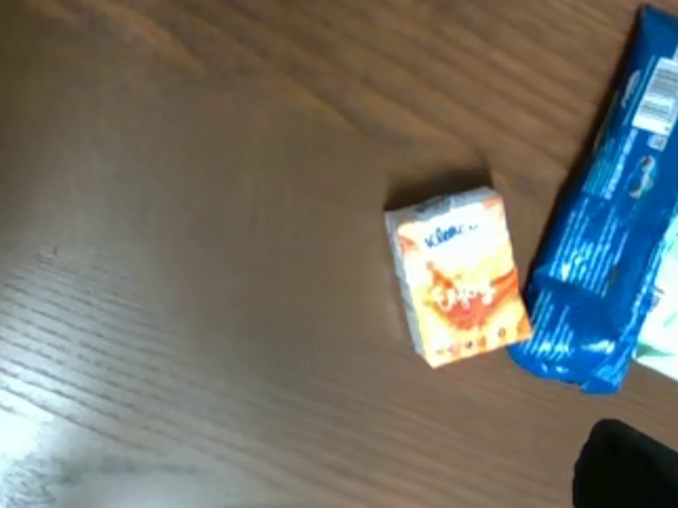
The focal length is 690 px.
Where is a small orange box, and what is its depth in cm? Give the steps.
Pixel: (445, 232)
Endpoints: (440, 199), (476, 353)
Span in the image = √((476 − 440)² + (353 − 199)²) = 158 px
Physical span ≈ 7.4 cm
Depth = focal length × physical span / span in the image = 690 × 7.4 / 158 = 32.3 cm
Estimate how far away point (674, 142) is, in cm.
31.8
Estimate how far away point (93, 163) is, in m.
0.317
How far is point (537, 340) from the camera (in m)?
0.336
